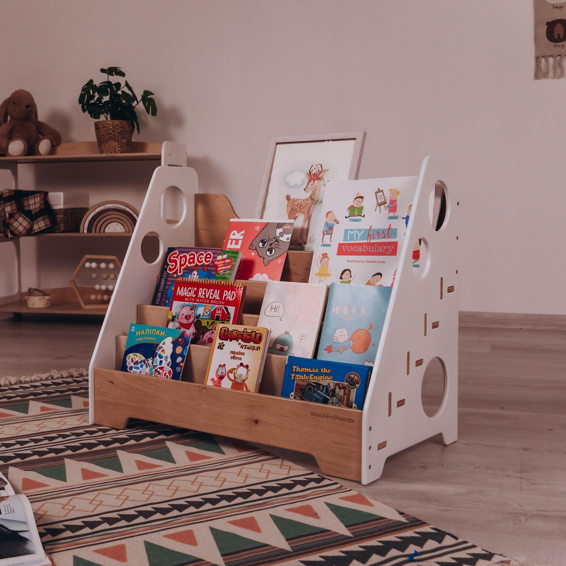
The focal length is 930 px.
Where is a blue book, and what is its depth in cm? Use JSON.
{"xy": [325, 381], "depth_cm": 233.5}
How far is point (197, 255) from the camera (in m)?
2.751
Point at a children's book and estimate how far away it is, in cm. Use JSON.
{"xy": [362, 231], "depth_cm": 253.6}
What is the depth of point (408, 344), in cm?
236.0
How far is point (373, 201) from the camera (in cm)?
253.3
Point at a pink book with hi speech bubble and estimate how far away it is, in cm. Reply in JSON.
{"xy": [292, 316], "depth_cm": 250.4}
